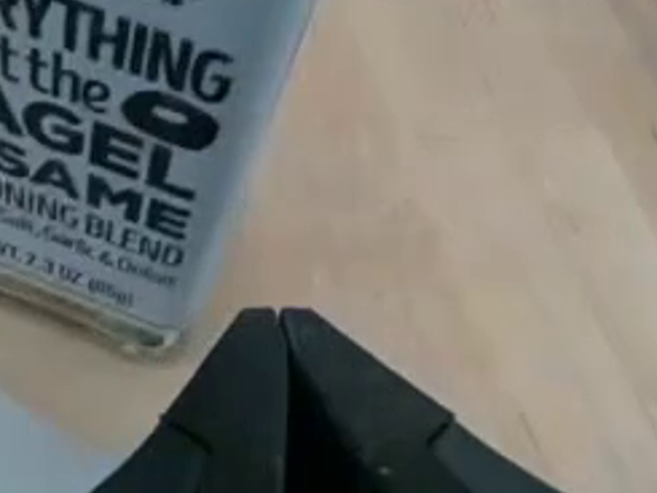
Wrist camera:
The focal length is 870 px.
Question: How far off is the spot at pixel [116, 76] from whoever took this picture? Reply in plain English.
Answer: Roughly 8.0 centimeters.

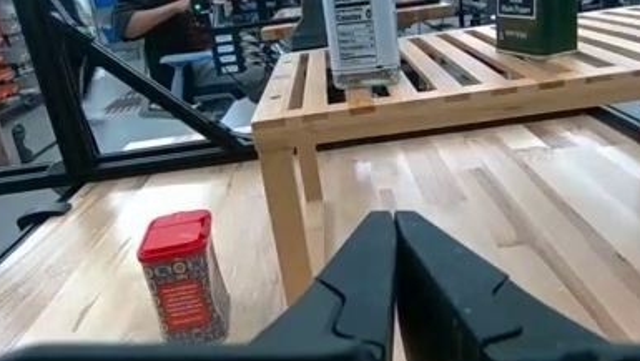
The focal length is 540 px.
Question: How far off is the spot at pixel [363, 341] from whoever took this picture? Reply in plain English.
Answer: Roughly 6.0 centimeters.

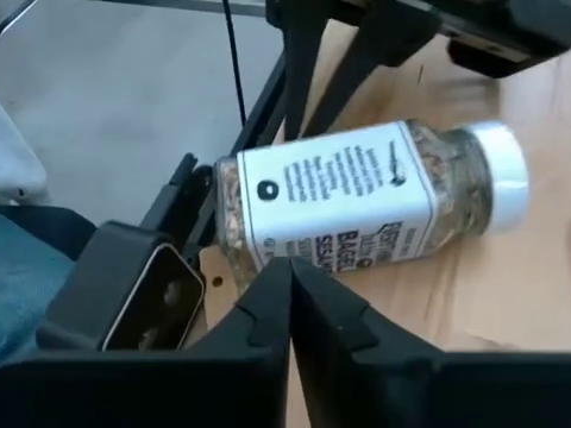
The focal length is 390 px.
Question: How far off is the spot at pixel [311, 256] from whoever took this picture? Reply in plain English.
Answer: Roughly 14.2 centimeters.

